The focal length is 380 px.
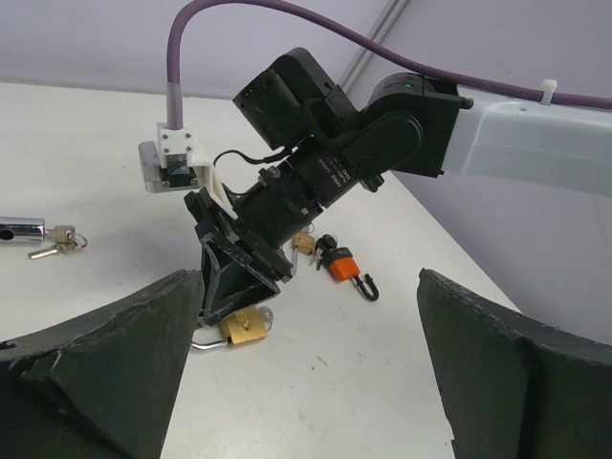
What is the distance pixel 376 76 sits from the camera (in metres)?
0.869

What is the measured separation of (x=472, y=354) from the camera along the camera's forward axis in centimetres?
9.8

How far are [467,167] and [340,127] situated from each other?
9.6 cm

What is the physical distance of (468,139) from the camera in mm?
258

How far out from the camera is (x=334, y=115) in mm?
276

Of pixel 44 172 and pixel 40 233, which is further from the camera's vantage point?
pixel 44 172

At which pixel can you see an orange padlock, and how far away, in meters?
(341, 268), 0.501 meters

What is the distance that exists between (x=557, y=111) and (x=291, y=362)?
12.48 inches

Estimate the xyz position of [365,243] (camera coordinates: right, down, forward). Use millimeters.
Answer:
(95, 16, 602)

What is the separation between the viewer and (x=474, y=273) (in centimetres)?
72.5

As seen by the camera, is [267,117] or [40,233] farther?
[40,233]

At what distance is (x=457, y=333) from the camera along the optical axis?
0.353ft

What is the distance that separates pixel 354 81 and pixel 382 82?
2.164 ft

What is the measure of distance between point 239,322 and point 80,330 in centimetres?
29.0

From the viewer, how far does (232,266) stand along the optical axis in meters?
0.314

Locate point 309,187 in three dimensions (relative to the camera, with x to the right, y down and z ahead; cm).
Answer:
(0.2, -3.6, 30.2)

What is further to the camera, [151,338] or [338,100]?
[338,100]

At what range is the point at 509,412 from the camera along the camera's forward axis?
0.262 feet
